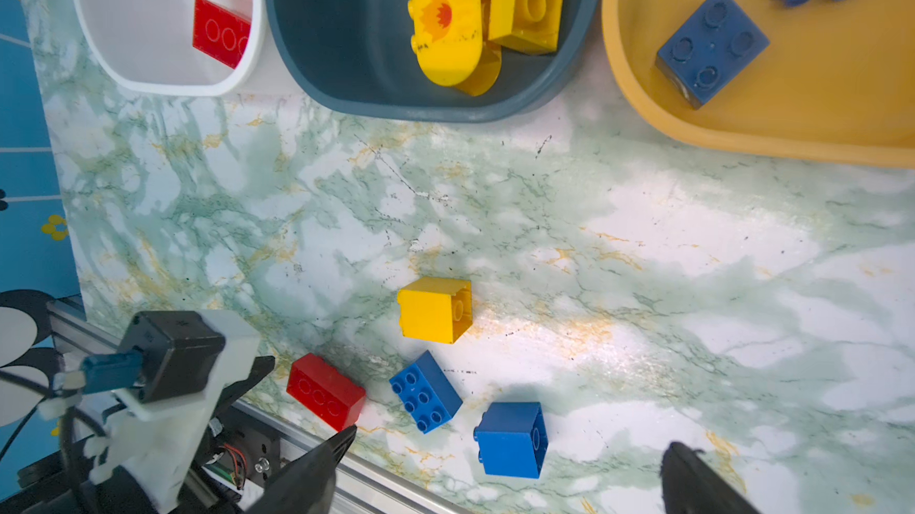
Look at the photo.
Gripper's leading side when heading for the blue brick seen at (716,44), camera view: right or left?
Right.

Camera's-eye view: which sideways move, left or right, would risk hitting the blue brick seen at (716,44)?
Right.

